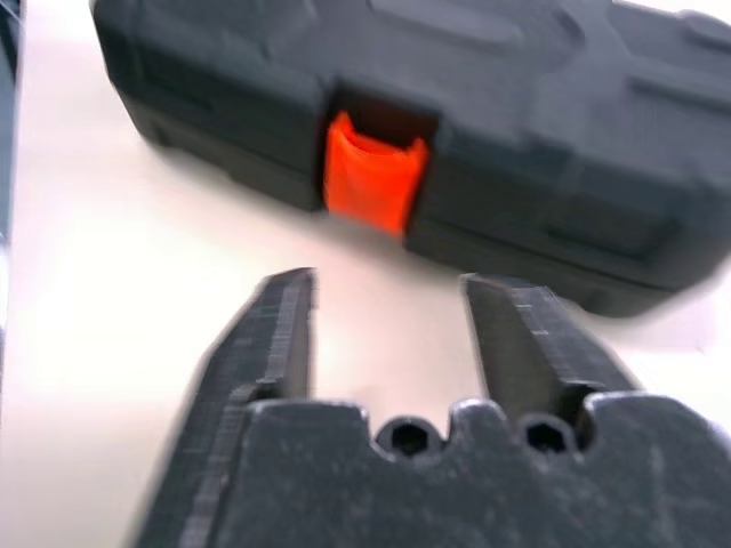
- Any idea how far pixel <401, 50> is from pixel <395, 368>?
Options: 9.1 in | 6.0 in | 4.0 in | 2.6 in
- 4.0 in
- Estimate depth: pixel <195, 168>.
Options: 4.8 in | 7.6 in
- 7.6 in
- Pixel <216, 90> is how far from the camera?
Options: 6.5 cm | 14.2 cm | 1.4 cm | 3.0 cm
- 14.2 cm
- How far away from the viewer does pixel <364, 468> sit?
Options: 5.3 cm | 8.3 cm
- 5.3 cm
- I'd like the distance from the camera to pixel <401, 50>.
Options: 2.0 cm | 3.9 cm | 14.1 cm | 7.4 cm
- 14.1 cm
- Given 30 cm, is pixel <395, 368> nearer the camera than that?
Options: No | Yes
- Yes
